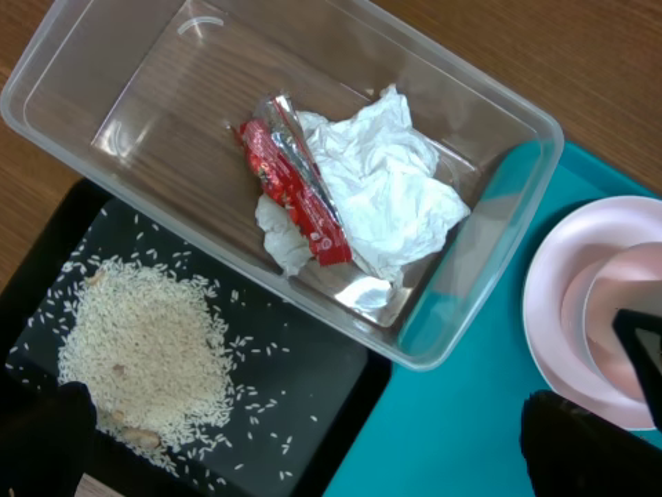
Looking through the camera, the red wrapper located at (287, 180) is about 324 mm away.
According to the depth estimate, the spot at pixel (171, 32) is 369 mm from the camera.
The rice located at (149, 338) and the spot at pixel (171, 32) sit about 254 mm from each other.
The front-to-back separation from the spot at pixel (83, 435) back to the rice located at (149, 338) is 258 mm.
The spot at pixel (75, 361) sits 340 mm from the camera.
